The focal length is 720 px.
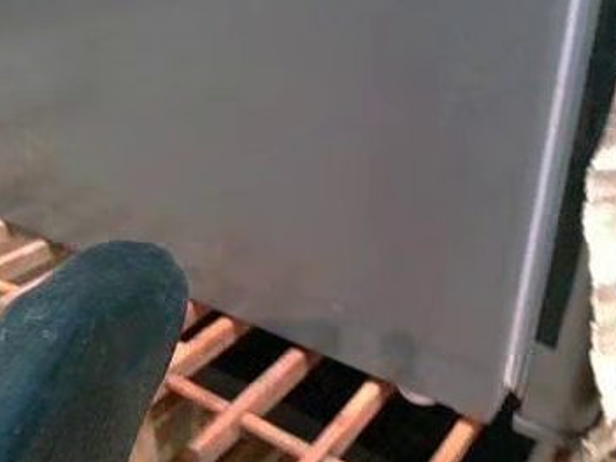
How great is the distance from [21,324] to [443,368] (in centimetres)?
25.8

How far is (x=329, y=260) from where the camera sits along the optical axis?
0.321 m

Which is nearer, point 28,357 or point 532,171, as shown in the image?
point 28,357

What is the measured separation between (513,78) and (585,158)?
0.037 meters

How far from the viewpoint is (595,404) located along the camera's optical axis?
0.900ft

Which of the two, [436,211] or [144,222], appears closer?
[436,211]

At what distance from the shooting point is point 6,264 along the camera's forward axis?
42.1 cm

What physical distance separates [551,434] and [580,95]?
0.143m

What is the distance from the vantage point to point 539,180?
0.807 feet

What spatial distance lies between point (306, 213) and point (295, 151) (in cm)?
2.9

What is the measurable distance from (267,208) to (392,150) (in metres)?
0.076

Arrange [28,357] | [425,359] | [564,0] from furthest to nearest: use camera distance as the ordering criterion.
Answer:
[425,359] > [564,0] > [28,357]

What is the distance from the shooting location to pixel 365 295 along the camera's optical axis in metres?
0.318

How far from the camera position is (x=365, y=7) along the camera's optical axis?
10.05 inches

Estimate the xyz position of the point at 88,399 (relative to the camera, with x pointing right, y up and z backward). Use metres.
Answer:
(-0.022, -0.017, -0.072)

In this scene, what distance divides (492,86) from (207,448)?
199 millimetres

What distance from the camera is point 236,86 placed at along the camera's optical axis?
1.003 ft

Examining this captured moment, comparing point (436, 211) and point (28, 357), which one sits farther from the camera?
point (436, 211)

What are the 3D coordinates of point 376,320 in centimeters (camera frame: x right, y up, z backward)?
(3.1, -4.0, -32.0)

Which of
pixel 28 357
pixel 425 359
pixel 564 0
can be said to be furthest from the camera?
pixel 425 359

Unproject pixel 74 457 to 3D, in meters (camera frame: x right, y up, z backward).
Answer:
(-0.022, -0.022, -0.070)

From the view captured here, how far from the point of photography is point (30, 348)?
0.223 feet

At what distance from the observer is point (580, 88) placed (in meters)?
0.227
